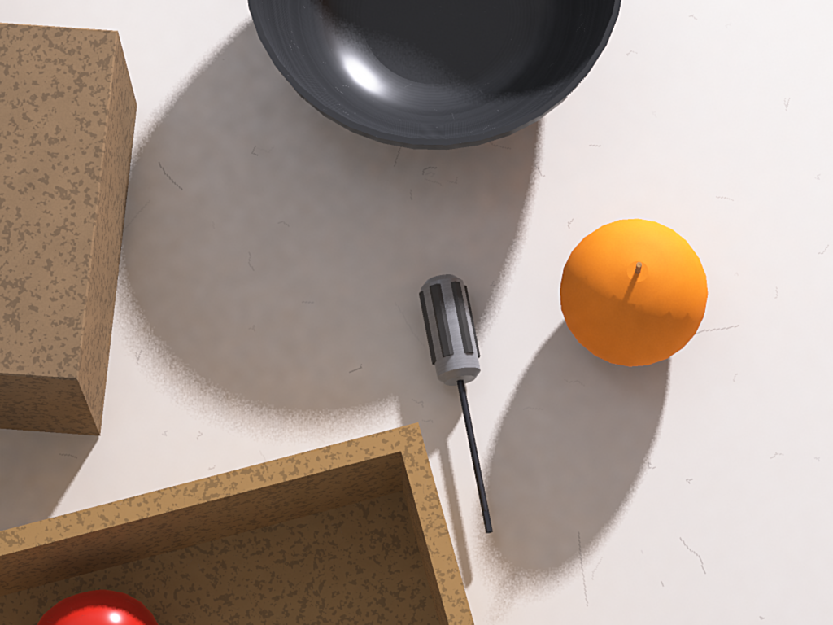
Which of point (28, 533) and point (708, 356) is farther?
point (708, 356)

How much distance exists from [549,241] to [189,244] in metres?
0.170

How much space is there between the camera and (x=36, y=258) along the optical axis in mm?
1362

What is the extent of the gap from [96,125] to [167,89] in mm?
112

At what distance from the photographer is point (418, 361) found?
56.91 inches

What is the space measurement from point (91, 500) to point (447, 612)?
192 mm

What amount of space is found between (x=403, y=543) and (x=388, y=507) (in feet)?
0.060

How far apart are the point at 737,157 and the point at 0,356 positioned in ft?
1.212

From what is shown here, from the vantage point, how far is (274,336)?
1.450 metres

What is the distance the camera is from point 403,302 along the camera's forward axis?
1.454 metres

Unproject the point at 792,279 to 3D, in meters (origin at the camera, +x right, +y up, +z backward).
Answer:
(0.177, 0.016, -1.456)

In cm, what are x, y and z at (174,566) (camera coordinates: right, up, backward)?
(-11.1, -11.6, -141.4)

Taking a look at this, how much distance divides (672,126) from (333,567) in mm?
269

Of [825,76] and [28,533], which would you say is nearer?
[28,533]

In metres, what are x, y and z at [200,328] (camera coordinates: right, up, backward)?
(-0.101, -0.007, -1.451)

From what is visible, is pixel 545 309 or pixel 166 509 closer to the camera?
pixel 166 509

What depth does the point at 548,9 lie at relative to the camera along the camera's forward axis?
1.486 meters

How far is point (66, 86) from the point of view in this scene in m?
1.386

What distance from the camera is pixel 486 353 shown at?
1.446 m

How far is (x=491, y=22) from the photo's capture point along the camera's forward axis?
149.2 centimetres

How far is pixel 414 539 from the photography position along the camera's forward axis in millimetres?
1417
